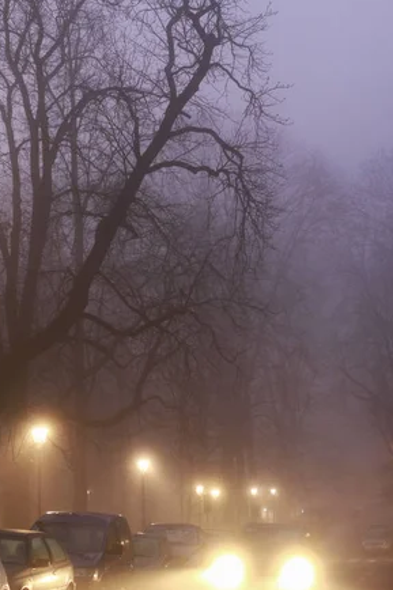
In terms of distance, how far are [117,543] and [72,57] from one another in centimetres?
1033

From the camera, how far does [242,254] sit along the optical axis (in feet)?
86.5

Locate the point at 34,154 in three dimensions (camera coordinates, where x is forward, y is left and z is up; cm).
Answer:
(2925, 352, 306)

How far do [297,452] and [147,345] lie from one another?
4346 centimetres

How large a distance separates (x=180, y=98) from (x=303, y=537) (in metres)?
24.0

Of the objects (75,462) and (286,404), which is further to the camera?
(286,404)

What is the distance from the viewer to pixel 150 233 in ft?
87.5

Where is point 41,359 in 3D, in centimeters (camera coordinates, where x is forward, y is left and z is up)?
(3543, 409, -170)

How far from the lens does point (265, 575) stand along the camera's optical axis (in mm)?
42729

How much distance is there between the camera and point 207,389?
5343 cm

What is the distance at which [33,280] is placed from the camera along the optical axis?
27503 mm

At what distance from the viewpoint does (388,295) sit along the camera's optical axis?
61493 millimetres

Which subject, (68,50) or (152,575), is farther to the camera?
(152,575)

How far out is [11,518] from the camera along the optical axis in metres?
39.4

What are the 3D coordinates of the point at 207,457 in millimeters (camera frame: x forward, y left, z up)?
(61856, -501, -7492)

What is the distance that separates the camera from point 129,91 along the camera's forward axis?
25807mm

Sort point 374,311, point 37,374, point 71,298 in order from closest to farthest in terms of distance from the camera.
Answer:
point 71,298 < point 37,374 < point 374,311

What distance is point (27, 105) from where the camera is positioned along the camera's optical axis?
2902 cm

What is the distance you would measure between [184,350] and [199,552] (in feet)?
58.0

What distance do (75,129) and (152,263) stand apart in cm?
336

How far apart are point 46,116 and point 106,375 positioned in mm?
20422

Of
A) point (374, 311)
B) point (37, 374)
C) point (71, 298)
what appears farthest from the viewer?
point (374, 311)
